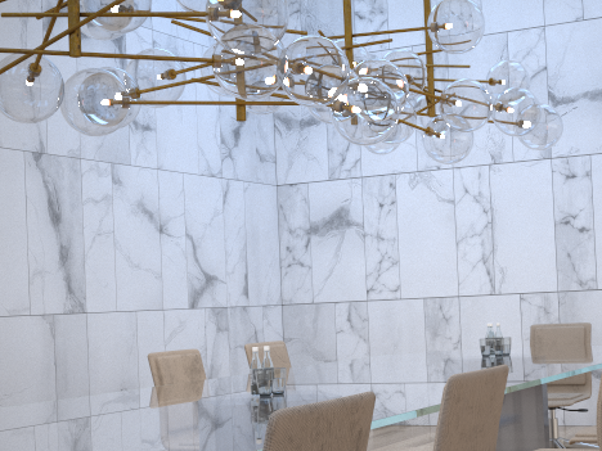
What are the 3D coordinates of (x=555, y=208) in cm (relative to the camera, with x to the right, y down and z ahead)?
(237, -16, 1049)

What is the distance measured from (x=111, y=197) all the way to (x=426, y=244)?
3.16 metres

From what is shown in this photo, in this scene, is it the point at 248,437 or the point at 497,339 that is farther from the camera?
the point at 497,339

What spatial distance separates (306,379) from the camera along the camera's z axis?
6.00 metres

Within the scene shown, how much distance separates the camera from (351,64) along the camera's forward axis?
6.00 m

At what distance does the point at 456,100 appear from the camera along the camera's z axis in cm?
591

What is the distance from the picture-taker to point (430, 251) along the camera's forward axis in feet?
36.5

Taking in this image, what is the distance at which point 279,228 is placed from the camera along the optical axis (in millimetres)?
11998

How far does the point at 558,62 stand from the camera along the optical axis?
10528mm

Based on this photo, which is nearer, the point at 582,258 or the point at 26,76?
the point at 26,76

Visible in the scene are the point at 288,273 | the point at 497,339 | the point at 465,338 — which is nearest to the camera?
the point at 497,339

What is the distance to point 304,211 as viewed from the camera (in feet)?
38.9

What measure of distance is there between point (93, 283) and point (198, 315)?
1463 mm

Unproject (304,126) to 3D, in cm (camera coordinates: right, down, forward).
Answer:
(4, -102, 1190)

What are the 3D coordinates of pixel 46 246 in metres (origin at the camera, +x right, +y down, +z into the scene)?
(-1.95, 0.16, 9.04)

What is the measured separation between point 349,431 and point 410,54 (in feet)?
12.4

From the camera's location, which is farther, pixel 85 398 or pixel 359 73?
pixel 85 398

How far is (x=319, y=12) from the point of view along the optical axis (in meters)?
11.9

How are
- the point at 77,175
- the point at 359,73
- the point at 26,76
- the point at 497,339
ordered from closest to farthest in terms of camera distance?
the point at 26,76, the point at 359,73, the point at 497,339, the point at 77,175

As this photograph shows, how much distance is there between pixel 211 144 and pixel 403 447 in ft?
11.6

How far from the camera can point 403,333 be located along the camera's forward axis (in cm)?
1122

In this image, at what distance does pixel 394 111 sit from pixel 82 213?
5.24 metres

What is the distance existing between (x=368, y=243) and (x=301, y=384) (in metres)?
5.91
